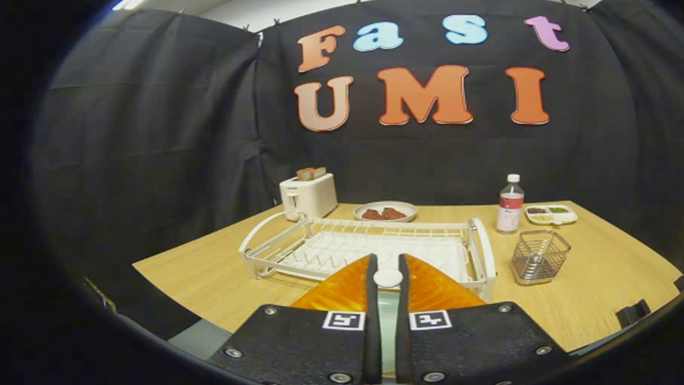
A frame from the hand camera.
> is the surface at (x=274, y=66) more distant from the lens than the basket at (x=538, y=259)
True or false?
true
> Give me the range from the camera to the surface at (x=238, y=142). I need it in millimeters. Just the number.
1086
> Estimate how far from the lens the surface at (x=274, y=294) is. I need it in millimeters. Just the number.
388
